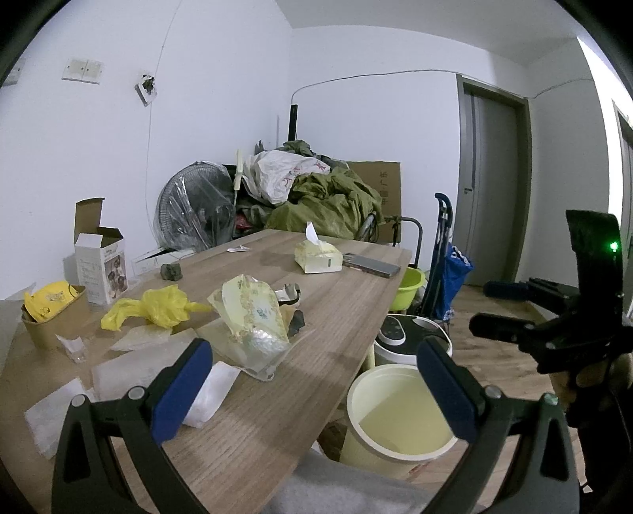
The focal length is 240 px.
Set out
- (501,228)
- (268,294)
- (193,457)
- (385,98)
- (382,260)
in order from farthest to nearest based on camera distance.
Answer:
(501,228)
(385,98)
(382,260)
(268,294)
(193,457)

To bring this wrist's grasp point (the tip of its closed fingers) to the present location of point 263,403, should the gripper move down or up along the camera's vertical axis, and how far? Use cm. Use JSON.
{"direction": "down", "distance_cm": 10.9}

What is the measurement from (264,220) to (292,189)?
0.724 feet

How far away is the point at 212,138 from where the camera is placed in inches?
41.22

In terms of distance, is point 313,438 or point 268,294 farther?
point 268,294

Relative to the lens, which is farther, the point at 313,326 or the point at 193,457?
the point at 313,326

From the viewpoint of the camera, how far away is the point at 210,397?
212mm

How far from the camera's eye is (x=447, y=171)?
1.83m

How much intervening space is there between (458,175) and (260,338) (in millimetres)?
2291

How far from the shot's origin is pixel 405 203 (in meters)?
2.00

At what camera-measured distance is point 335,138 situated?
6.525 feet

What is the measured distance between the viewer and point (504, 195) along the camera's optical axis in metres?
1.93

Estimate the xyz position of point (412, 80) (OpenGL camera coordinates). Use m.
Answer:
(0.933, 1.774, -1.616)

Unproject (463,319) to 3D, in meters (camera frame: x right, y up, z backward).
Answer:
(1.228, -0.403, -1.674)

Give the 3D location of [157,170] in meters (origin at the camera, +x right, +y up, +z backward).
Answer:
(-0.610, 0.389, -0.753)

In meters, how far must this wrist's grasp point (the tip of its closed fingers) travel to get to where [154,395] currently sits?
0.09

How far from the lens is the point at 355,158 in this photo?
200.5 centimetres

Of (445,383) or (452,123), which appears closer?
(445,383)

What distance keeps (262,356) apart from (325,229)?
0.74 metres

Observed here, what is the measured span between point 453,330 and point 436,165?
1.42 m

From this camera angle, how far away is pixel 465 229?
216.6 centimetres

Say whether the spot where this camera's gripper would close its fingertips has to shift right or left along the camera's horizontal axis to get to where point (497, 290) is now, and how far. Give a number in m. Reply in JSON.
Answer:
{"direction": "right", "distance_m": 0.198}

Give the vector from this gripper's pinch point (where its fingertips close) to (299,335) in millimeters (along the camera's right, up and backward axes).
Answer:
(-20, -63, -224)

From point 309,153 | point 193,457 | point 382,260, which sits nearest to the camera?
point 193,457

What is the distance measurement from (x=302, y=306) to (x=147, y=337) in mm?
274

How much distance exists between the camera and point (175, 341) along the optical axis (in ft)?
0.87

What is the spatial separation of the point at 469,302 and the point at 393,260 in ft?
5.93
